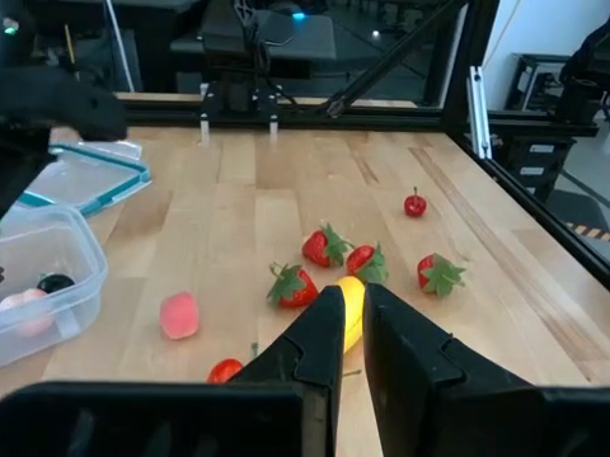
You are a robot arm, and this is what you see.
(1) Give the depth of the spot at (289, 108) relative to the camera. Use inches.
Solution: Looks like 26.9 inches.
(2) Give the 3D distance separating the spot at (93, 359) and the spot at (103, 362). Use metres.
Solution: The distance is about 0.008 metres.
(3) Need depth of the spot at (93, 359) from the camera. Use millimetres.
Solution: It's about 281 millimetres away.
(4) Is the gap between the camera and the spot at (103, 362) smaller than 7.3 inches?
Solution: no
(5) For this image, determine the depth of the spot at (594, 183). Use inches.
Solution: Close to 95.0 inches.
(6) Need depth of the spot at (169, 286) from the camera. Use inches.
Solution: It's about 13.6 inches away.
